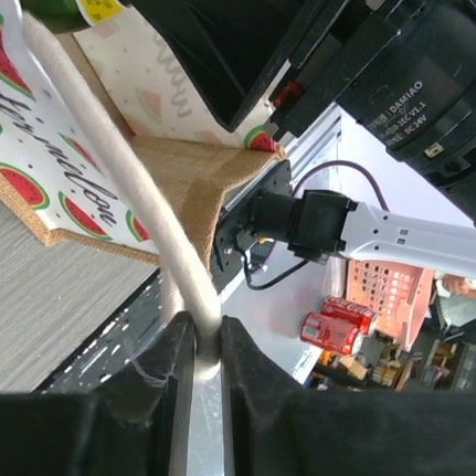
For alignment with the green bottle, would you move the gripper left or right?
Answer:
Left.
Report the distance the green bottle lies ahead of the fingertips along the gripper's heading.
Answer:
15.8 centimeters.
